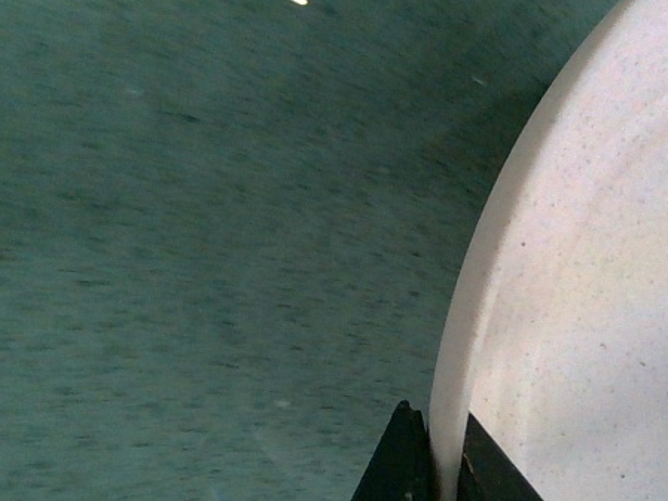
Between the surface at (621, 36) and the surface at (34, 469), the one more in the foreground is the surface at (621, 36).
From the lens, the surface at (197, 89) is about 23.9cm away.
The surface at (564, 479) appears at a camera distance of 11.6cm.
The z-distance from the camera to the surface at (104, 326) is 21.8cm.
